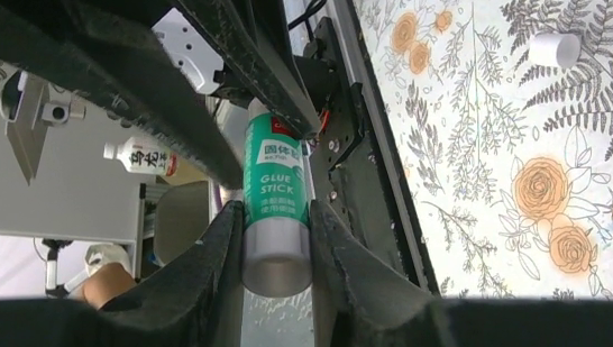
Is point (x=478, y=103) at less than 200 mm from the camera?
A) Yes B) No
B

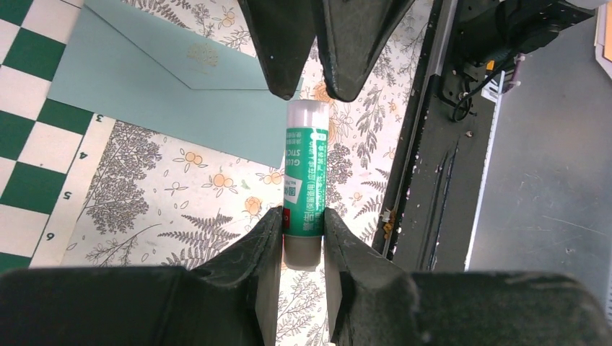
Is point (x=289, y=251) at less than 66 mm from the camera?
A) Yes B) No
B

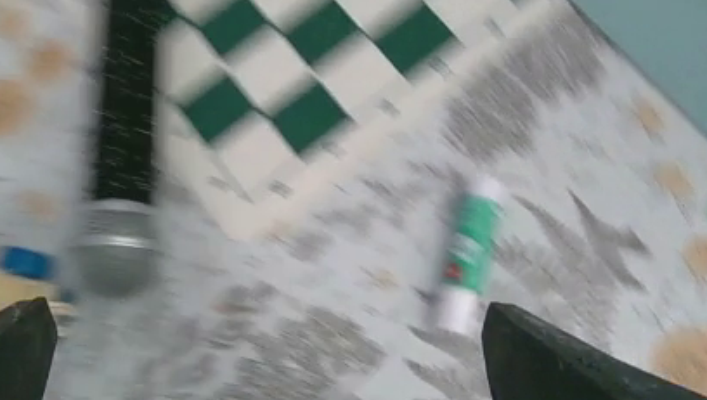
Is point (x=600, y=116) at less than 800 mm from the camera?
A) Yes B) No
A

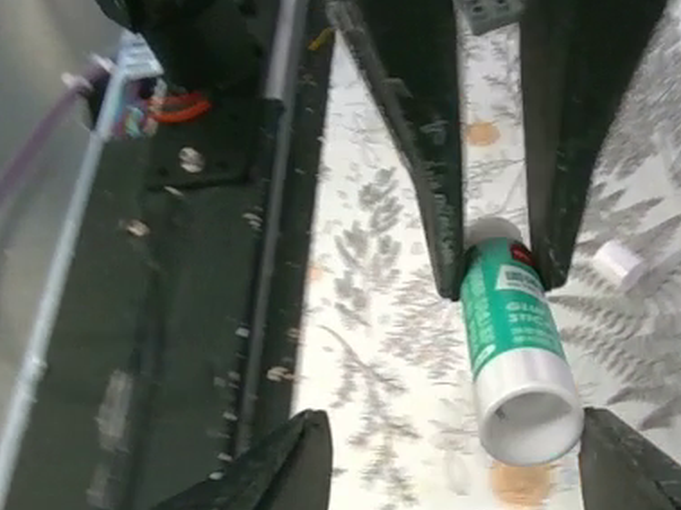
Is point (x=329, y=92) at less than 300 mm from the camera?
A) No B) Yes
A

